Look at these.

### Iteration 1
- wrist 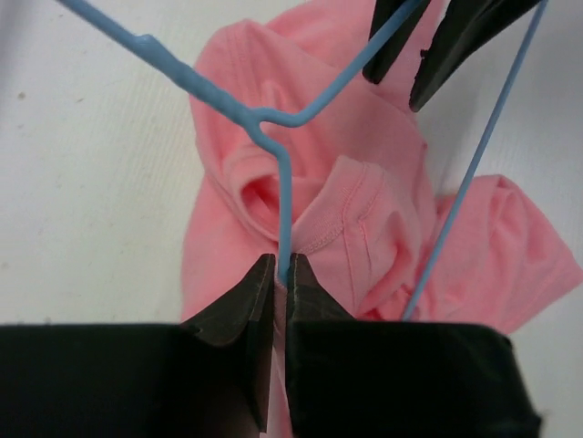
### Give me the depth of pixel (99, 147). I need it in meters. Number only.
0.261

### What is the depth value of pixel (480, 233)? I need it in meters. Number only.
0.220

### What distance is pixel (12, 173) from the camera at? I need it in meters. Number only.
0.261


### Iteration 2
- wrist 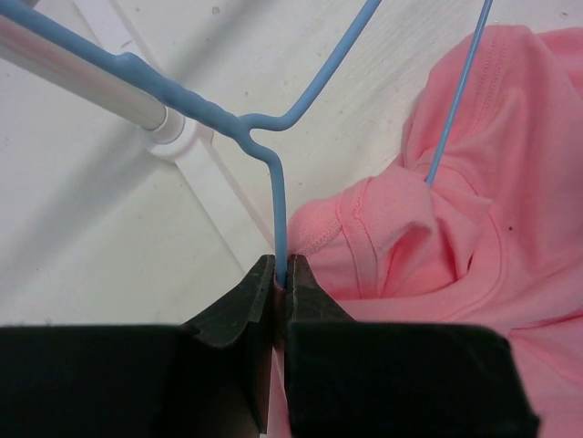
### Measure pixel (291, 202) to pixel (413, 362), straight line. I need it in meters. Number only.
0.256


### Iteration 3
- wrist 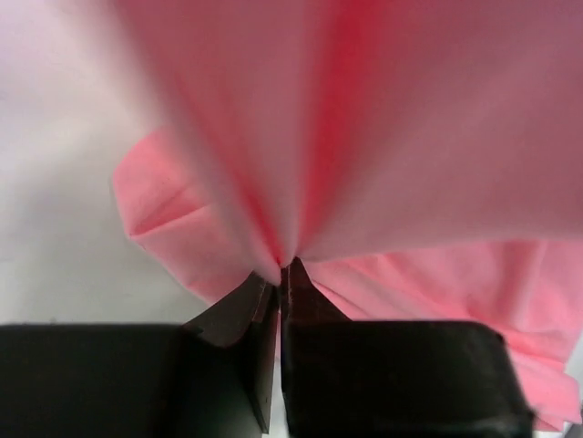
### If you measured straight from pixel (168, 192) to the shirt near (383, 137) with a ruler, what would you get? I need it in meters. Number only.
0.089

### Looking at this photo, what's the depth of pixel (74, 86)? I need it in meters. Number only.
0.119

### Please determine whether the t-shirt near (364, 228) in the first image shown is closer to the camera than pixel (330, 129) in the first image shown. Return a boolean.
true

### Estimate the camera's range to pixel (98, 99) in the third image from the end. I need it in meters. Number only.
0.265

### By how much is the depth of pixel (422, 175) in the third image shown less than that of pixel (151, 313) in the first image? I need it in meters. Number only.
0.092

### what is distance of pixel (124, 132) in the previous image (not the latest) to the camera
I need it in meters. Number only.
0.328

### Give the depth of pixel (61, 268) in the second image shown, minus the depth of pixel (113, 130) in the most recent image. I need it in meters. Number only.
0.217

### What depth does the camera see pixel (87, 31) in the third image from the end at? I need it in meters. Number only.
0.272

